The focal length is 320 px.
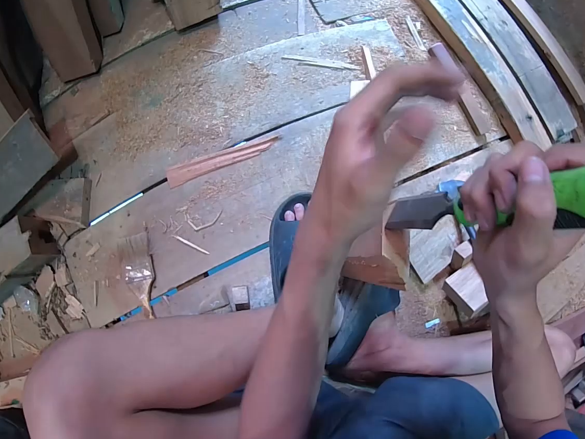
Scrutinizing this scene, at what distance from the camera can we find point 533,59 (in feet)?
1.764

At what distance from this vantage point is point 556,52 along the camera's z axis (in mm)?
523

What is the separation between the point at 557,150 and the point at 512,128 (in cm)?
62.7

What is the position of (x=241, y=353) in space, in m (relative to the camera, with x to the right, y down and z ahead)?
(-0.057, 0.138, 0.313)

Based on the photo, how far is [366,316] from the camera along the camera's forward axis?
1.549ft

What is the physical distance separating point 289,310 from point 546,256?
0.178m

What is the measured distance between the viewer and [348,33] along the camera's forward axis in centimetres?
59.9

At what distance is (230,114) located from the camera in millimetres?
576

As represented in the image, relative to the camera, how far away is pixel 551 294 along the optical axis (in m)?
0.544

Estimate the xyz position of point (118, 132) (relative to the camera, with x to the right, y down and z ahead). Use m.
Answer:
(-0.352, -0.170, 0.552)

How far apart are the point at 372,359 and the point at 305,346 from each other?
0.305 metres

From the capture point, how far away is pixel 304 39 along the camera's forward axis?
59.2 centimetres

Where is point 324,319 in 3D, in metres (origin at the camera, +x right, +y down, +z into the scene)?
(0.023, 0.079, 0.243)

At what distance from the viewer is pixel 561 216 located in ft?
0.381

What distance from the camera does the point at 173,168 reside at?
1.830 feet
